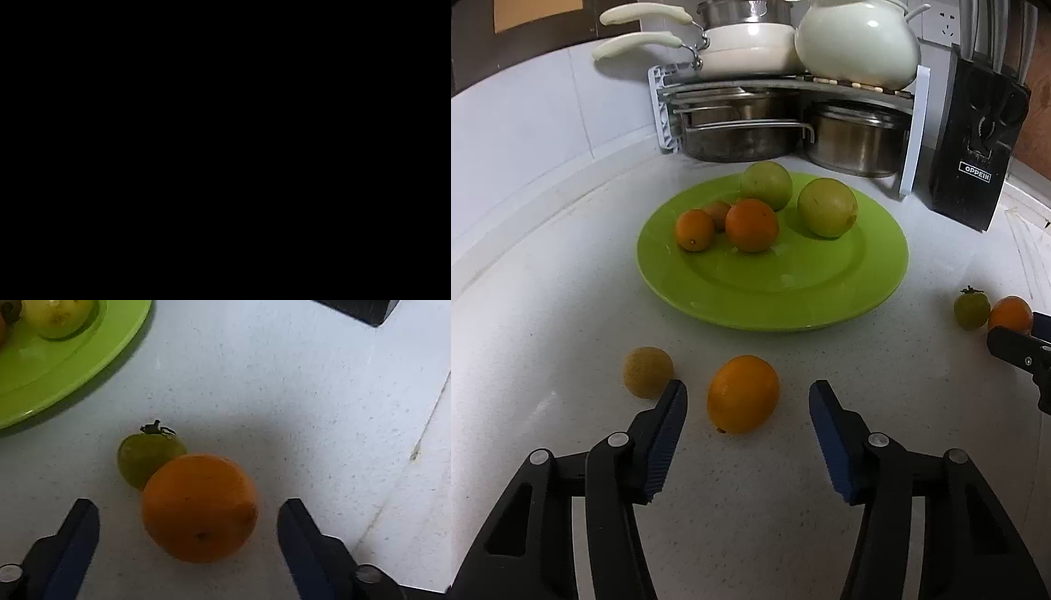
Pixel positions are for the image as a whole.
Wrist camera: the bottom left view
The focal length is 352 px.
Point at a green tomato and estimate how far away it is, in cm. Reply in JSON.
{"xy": [146, 459], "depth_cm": 14.1}
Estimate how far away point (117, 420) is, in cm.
18.7
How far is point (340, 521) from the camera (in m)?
0.137
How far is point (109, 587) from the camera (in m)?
0.128
